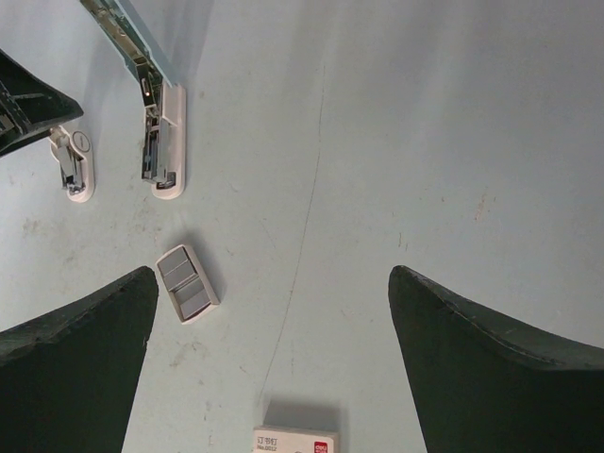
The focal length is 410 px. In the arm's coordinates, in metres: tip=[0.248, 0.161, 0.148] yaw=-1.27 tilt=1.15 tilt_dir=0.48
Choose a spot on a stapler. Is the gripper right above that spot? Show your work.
Stapler: pixel (163, 150)
Going straight down, the gripper lands at: (351, 297)
Gap right in the image: about -0.141 m
Gap up in the image: about 0.121 m
Image right, in the arm's axes = (cos(yaw), sin(yaw)) = (cos(-1.27), sin(-1.27)) = (0.296, -0.955)
Image up, in the arm's axes = (-sin(yaw), cos(yaw)) = (0.955, 0.296)
Move = gap right * image right + gap up * image up = -0.141 * (0.296, -0.955) + 0.121 * (0.955, 0.296) = (0.074, 0.170) m
Goal = tip + move = (0.248, 0.161) + (0.074, 0.170) = (0.322, 0.331) m
Distance to move = sqrt(0.074^2 + 0.170^2) = 0.185 m
Lined up (within 0.02 m)? 0.185 >= 0.02, so no
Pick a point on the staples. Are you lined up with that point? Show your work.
Staples: pixel (188, 283)
Going straight down, the gripper lands at: (351, 297)
Gap right in the image: about -0.122 m
Gap up in the image: about 0.014 m
Image right, in the arm's axes = (cos(yaw), sin(yaw)) = (cos(-1.27), sin(-1.27)) = (0.296, -0.955)
Image up, in the arm's axes = (-sin(yaw), cos(yaw)) = (0.955, 0.296)
Move = gap right * image right + gap up * image up = -0.122 * (0.296, -0.955) + 0.014 * (0.955, 0.296) = (-0.023, 0.121) m
Goal = tip + move = (0.248, 0.161) + (-0.023, 0.121) = (0.225, 0.282) m
Distance to move = sqrt((-0.023)^2 + 0.121^2) = 0.123 m
Lined up (within 0.02 m)? 0.123 >= 0.02, so no
